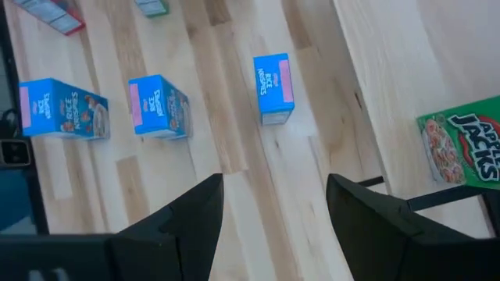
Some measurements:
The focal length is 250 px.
(1) side-to-side offset of the green cereal box at pixel column 461, row 129 from fingertips
(Unit: inches) A rough figure will do.
Solution: right 7
(2) How far is the green cereal box at pixel column 461, row 129 from where the picture was taken? (Unit: inches) A rough figure will do. Number only.
Solution: 9
